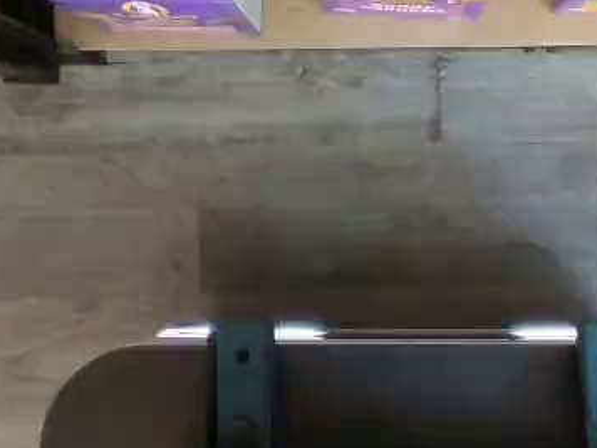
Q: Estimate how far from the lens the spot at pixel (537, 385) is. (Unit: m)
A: About 0.664 meters
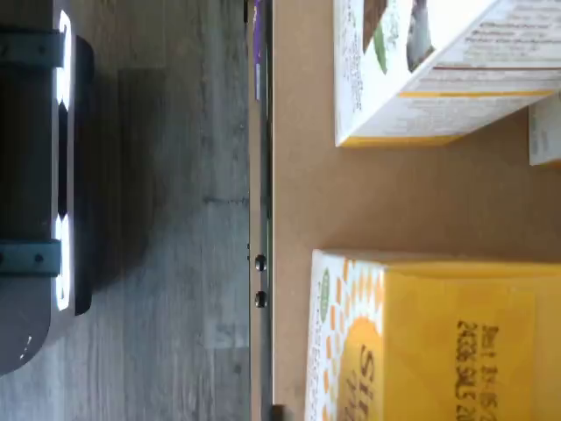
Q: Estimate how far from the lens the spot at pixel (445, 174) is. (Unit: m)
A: About 0.252 meters
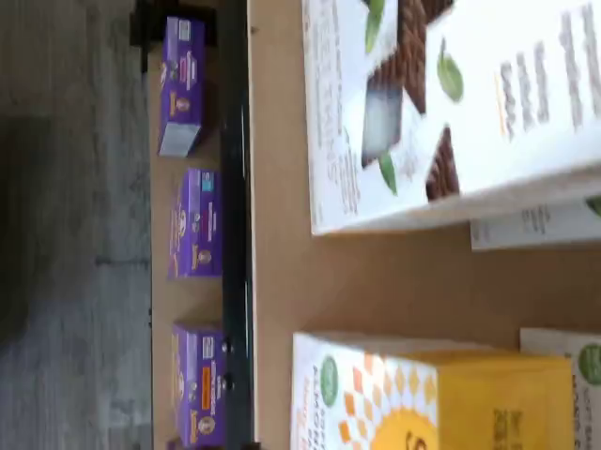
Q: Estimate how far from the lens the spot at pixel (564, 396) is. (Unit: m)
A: About 0.159 meters
